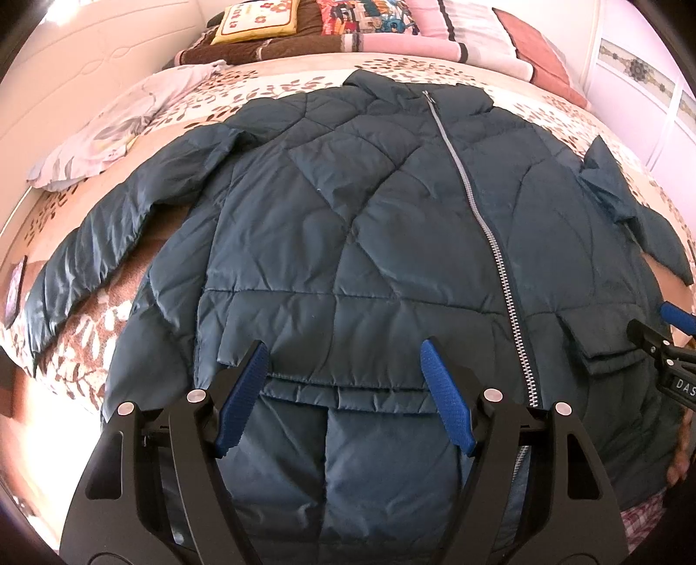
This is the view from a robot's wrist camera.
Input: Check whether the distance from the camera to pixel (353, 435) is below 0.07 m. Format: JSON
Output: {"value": false}
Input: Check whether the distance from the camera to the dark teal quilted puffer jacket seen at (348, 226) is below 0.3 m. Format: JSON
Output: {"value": true}
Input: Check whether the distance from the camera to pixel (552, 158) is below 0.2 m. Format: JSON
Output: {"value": false}
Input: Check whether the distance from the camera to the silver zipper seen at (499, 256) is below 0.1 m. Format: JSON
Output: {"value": false}
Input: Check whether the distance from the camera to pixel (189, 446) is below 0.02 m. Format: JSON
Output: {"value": false}
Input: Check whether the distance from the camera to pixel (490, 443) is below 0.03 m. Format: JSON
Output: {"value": false}
